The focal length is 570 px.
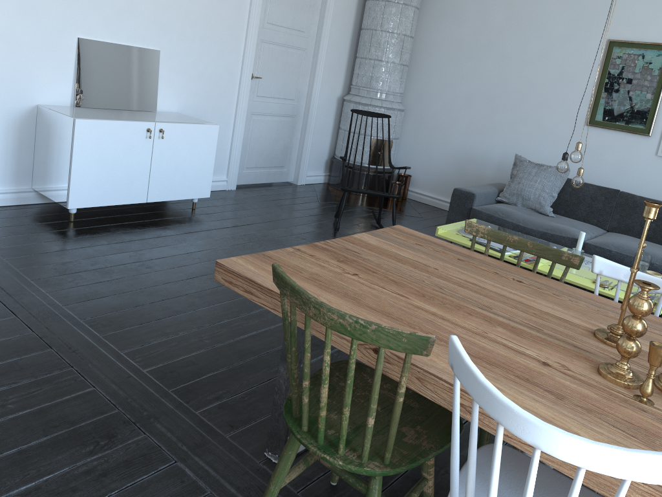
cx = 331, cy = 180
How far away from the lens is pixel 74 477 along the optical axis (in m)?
1.72

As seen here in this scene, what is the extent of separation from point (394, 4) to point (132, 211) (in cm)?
351

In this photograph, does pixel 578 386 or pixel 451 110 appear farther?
pixel 451 110

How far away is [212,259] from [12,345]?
1.46 metres

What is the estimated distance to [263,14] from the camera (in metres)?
5.51

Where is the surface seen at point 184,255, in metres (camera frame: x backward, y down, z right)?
(-3.69, 0.48, -0.95)

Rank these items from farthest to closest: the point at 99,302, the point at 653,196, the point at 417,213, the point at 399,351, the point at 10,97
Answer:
the point at 417,213 → the point at 653,196 → the point at 10,97 → the point at 99,302 → the point at 399,351

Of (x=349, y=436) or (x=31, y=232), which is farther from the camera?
(x=31, y=232)

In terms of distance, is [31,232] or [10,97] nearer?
[31,232]

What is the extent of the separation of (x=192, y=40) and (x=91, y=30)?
0.91m

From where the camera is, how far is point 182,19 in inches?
188

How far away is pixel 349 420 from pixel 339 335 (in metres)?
0.26

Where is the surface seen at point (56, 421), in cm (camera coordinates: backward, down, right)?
(-195, 82, -94)

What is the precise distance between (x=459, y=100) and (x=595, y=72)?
1412 millimetres

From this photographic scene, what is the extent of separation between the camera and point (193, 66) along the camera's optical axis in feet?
16.3

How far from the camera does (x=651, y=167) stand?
16.9 feet

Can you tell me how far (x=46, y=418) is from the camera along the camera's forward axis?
1953 millimetres

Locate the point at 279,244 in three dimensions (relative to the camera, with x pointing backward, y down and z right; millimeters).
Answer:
(-4222, 477, -381)

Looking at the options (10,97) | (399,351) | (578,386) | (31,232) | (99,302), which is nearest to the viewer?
(399,351)

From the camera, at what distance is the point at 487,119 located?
20.0ft

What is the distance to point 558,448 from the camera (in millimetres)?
930

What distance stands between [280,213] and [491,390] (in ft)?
13.6

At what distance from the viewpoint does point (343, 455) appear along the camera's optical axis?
4.41 feet
